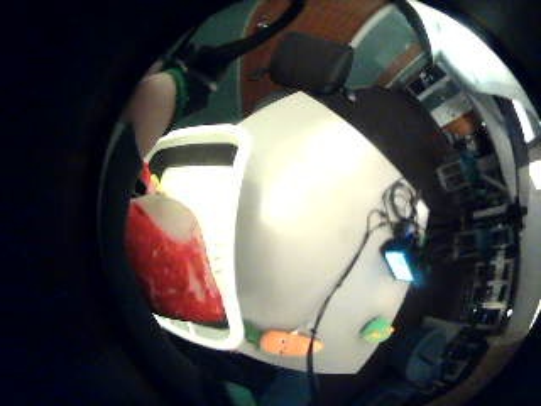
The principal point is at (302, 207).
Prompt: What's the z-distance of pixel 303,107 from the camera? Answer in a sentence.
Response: It's about 39.7 cm away.

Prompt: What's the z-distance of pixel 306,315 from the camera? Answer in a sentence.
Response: It's about 23.6 cm away.

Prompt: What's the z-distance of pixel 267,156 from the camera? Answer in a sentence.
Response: It's about 32.0 cm away.

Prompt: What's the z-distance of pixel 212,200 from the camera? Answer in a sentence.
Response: It's about 20.7 cm away.

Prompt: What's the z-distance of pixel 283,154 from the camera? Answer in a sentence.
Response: It's about 32.9 cm away.

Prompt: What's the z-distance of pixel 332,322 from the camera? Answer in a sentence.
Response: It's about 24.6 cm away.

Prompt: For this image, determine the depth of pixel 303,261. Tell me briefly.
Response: Around 26.9 cm.

